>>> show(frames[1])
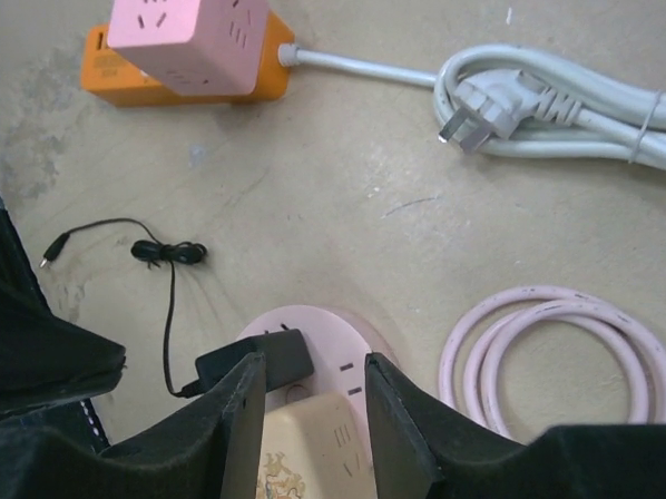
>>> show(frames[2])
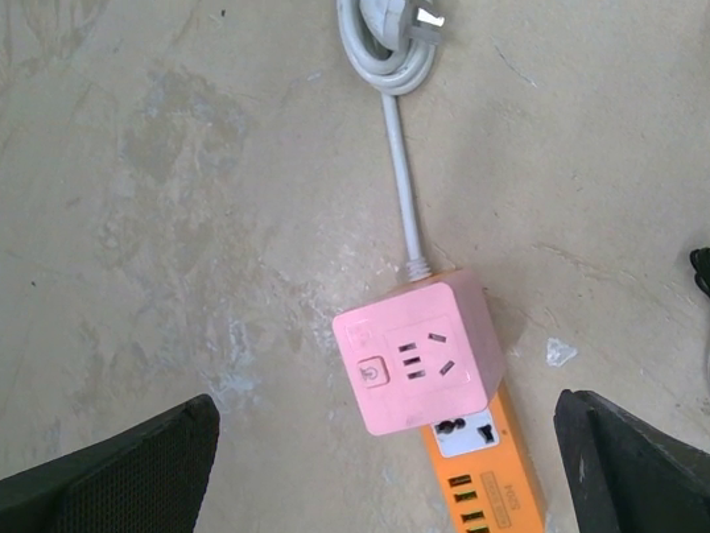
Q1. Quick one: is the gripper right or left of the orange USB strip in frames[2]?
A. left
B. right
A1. A. left

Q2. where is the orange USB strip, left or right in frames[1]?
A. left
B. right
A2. A. left

